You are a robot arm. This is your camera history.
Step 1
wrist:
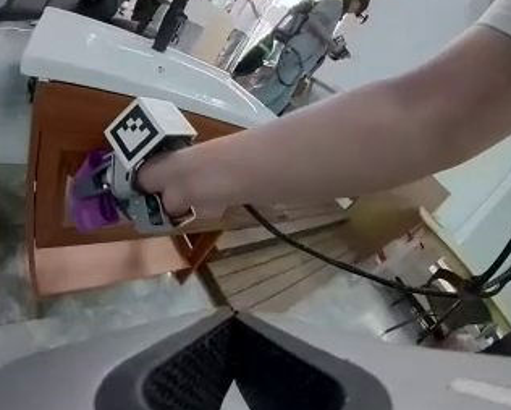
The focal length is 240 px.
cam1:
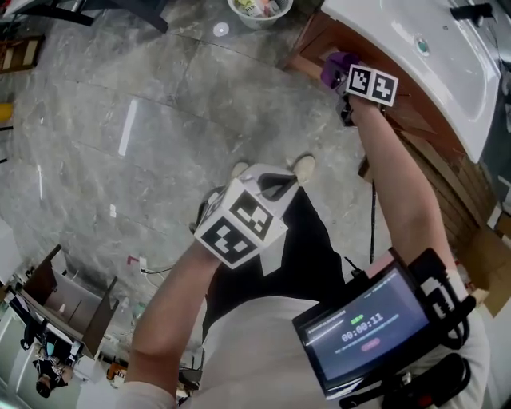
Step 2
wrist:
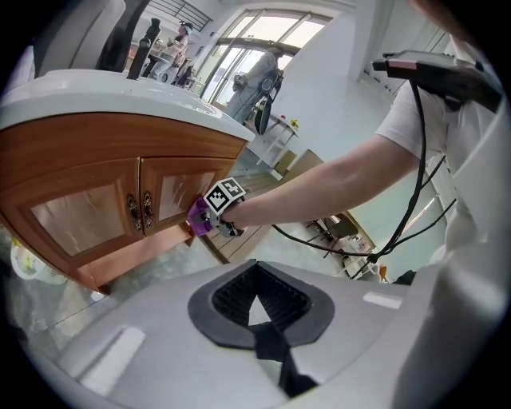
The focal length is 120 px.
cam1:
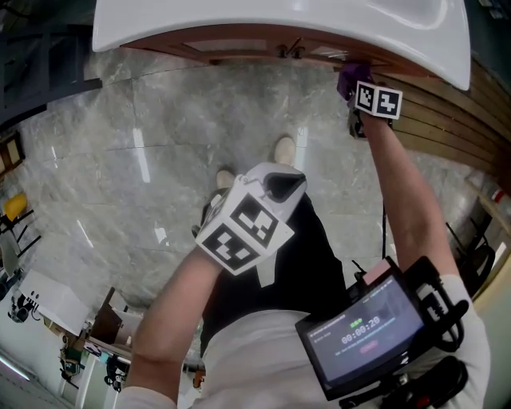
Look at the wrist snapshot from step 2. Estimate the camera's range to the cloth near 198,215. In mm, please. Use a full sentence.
The range from the camera to the cloth near 198,215 is 347 mm.
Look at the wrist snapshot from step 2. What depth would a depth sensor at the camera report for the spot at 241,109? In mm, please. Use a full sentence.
The spot at 241,109 appears at a camera distance of 1384 mm.
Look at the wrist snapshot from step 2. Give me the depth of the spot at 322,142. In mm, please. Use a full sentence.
Seen from the camera, the spot at 322,142 lies at a depth of 2001 mm.
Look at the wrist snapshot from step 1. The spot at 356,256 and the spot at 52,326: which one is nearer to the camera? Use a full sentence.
Looking at the spot at 356,256 and the spot at 52,326, the camera sits closer to the spot at 52,326.
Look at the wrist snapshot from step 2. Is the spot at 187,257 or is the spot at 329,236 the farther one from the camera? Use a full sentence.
Out of the spot at 187,257 and the spot at 329,236, the one further from the camera is the spot at 329,236.
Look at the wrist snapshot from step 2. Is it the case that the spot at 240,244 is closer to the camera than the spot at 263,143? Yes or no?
yes
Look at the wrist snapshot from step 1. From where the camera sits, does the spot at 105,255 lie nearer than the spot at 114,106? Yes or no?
no
